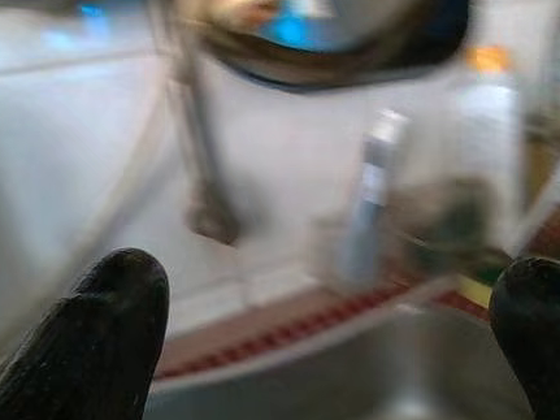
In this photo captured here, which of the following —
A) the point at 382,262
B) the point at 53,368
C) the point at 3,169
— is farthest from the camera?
the point at 382,262

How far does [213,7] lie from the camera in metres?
0.317

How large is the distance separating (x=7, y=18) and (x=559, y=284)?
1.526 ft

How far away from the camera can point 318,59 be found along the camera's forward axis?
1.598 feet

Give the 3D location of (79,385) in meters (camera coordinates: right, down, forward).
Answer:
(-0.025, 0.021, 0.063)

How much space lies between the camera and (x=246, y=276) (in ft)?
1.823

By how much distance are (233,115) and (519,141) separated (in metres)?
0.310

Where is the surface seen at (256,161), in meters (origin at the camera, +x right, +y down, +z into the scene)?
(-0.024, -0.049, 0.539)

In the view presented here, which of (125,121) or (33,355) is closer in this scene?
(33,355)

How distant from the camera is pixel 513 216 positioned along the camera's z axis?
22.93 inches

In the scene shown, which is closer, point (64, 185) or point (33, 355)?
point (33, 355)

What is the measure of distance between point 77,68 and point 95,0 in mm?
58

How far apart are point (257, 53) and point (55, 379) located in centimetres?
44.2

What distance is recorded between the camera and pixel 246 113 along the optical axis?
1.721 ft

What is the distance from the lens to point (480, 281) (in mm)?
484

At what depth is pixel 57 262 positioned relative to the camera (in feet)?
1.528

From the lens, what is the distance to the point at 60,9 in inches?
17.51

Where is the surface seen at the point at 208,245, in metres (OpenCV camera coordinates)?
(-0.072, 0.035, 0.530)

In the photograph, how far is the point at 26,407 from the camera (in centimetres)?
5.9

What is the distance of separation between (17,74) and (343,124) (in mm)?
316

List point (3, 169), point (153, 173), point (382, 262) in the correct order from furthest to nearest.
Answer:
point (382, 262)
point (153, 173)
point (3, 169)

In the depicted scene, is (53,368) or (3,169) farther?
(3,169)
